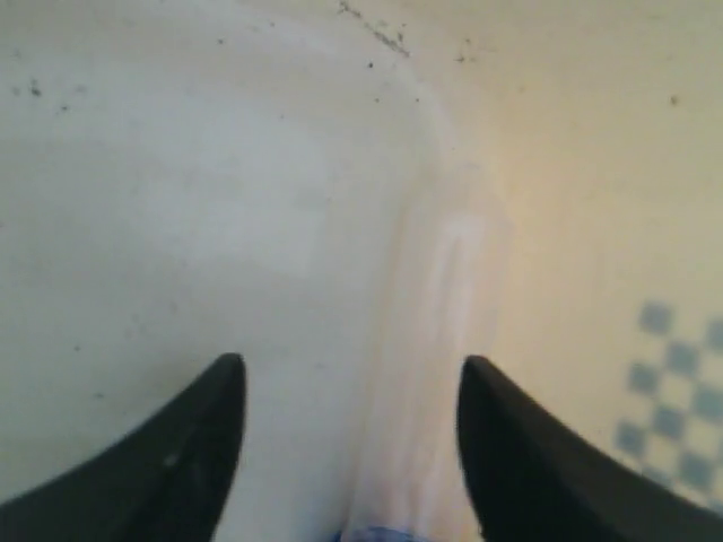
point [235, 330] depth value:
0.133 m
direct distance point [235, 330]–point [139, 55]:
0.064 m
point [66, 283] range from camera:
0.117 m
